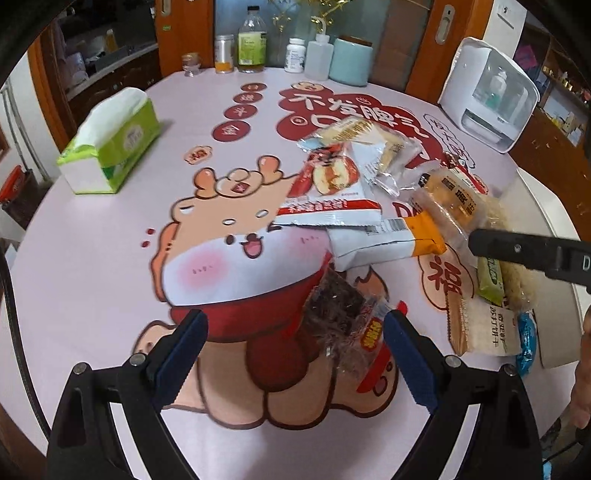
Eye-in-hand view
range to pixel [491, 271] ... 0.193 m
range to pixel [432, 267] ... 0.208 m
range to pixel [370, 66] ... 0.458 m
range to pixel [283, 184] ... 0.244 m
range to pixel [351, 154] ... 0.203 m
